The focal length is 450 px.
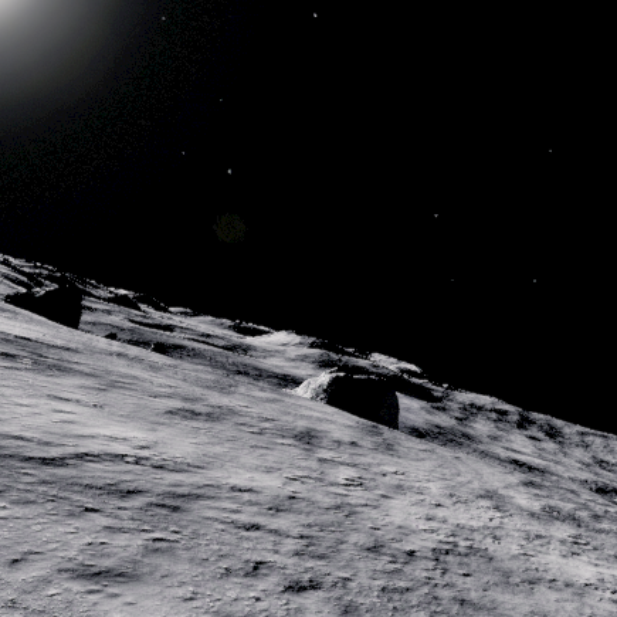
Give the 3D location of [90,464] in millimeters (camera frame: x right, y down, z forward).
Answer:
(-6505, 4712, 13423)

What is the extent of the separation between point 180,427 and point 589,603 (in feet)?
56.4

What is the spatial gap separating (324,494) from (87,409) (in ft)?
36.7

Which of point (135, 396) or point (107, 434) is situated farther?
point (135, 396)

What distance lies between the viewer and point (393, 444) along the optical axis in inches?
1440

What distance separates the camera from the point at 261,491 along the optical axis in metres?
15.7

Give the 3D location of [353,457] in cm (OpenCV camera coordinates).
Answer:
(271, 910, 2732)

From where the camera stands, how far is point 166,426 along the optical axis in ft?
70.5

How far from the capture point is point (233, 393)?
3945cm

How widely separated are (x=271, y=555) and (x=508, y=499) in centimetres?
2148

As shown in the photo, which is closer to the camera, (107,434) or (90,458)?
(90,458)

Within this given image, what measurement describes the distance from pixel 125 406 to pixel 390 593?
1691 cm

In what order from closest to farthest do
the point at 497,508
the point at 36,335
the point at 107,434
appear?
the point at 107,434
the point at 497,508
the point at 36,335

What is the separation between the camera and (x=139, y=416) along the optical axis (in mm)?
21919

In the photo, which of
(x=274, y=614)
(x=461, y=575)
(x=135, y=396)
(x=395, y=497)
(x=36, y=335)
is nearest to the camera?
(x=274, y=614)

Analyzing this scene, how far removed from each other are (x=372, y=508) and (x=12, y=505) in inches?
487

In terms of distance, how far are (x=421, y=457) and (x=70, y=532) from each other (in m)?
29.1

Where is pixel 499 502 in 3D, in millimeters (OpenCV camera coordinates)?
(10806, 11119, 25777)

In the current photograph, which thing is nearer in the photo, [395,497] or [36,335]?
[395,497]

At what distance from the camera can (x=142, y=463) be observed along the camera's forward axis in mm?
14973

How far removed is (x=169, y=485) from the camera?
44.6 feet

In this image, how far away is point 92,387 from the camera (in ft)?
82.9

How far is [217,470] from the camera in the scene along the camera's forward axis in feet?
54.7
